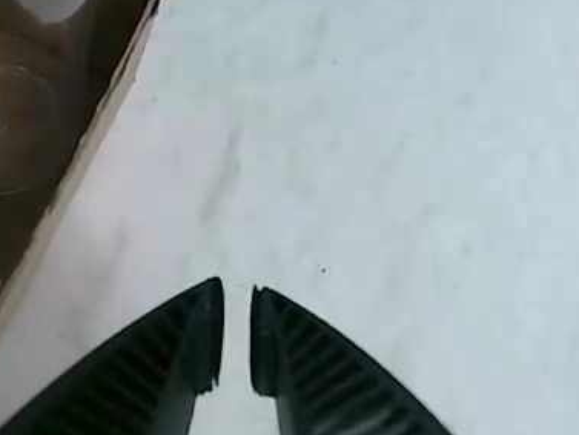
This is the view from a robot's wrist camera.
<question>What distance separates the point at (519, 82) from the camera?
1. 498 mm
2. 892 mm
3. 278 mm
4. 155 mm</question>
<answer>3</answer>
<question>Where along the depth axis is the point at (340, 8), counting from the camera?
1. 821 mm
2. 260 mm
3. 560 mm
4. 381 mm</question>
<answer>2</answer>
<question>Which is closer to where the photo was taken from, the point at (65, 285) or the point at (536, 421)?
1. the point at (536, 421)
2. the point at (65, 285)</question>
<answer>2</answer>
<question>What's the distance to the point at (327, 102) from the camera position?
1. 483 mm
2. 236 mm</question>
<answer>2</answer>
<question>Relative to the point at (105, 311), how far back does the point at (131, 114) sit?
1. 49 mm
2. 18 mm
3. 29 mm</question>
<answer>3</answer>
